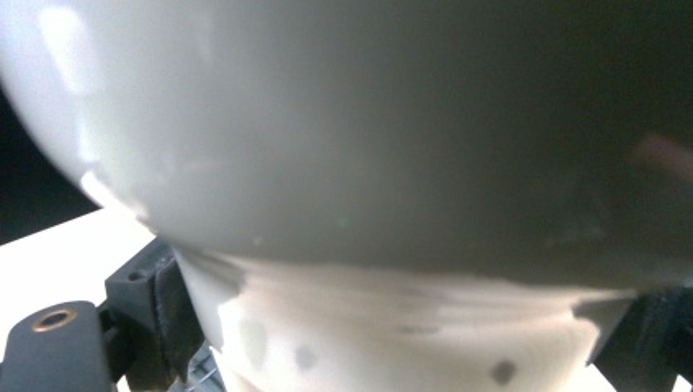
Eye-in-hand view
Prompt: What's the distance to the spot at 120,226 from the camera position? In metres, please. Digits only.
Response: 0.485

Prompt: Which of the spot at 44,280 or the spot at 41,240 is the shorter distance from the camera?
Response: spot at 44,280

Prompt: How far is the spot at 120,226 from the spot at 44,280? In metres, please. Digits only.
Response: 0.110

